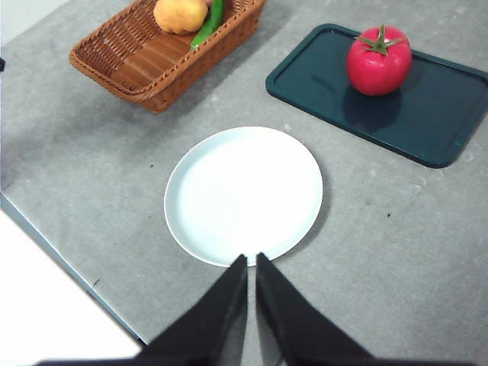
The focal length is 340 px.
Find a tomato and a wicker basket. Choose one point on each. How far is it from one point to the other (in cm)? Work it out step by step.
Tomato: at (379, 62), depth: about 39.9 cm
Wicker basket: at (130, 69), depth: about 57.0 cm
Offset across the image: about 35.0 cm
Depth offset = 57.0 - 39.9 = 17.1 cm
Straight-line distance = sqrt(offset across the image^2 + depth offset^2) = sqrt(35.0^2 + 17.1^2) = 39.0 cm
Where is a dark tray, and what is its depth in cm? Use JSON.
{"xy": [427, 130], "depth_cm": 40.8}
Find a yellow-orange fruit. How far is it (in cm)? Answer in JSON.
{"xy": [181, 14], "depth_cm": 52.2}
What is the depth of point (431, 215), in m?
0.360
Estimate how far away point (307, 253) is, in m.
0.363
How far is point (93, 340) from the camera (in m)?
0.359
